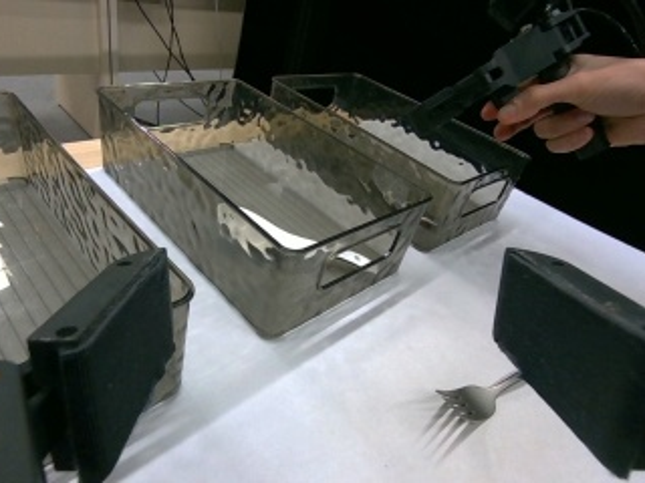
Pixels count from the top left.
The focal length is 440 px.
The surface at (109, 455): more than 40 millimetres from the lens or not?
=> yes
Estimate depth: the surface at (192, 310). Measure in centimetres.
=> 29.1 centimetres
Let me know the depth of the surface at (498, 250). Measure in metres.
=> 0.452 metres
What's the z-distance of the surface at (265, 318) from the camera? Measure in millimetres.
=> 278 millimetres
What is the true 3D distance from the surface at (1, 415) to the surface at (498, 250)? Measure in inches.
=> 18.0 inches
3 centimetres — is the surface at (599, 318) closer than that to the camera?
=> no
